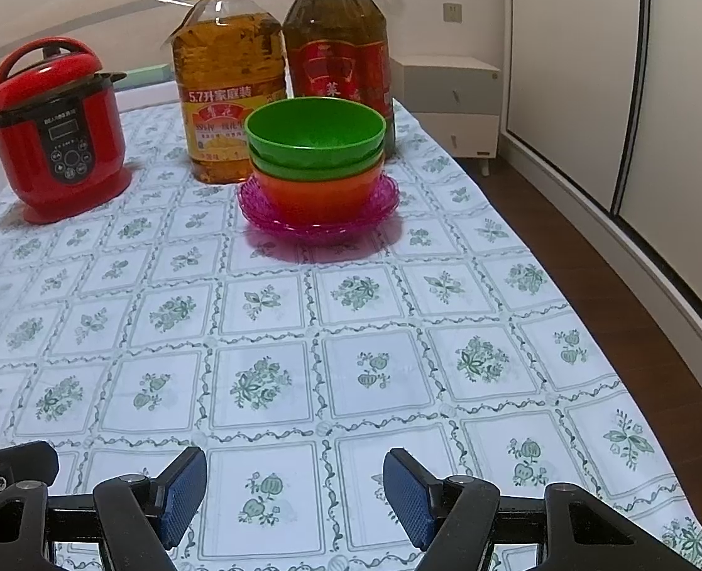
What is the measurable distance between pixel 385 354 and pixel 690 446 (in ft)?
3.115

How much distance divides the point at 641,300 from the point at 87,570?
1.486 metres

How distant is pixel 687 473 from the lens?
2.563 feet

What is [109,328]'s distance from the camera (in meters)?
0.408

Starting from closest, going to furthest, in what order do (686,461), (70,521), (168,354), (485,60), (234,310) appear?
(70,521) < (168,354) < (234,310) < (686,461) < (485,60)

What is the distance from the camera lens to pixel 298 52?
0.633m

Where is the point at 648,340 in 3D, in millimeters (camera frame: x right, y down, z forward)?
(848, 125, 1129)

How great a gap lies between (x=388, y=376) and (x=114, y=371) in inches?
9.01

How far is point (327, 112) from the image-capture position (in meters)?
0.541

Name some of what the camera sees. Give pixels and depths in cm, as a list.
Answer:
- patterned tablecloth (359, 313): 41.3 cm

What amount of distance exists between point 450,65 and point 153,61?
3.941 ft

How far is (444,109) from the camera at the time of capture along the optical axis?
176.0cm

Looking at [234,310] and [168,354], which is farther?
[234,310]

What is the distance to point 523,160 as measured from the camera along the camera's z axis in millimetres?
1941

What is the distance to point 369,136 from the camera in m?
0.518

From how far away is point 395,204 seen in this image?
51.4 centimetres

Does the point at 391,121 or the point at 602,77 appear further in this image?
the point at 602,77

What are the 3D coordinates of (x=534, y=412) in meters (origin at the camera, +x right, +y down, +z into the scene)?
(0.137, 0.089, 0.319)
